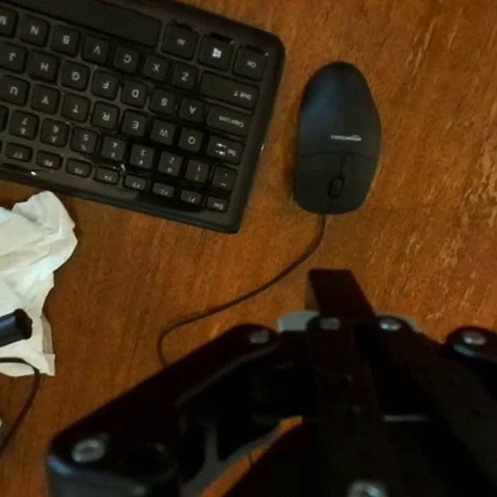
Query: Would a small pan to the left move the black computer mouse closer to the edge of the picture?
Result: yes
Query: Taking x to grow rightward, would the offset dx = x_object - x_centre for the black computer mouse be positive or negative?
Result: positive
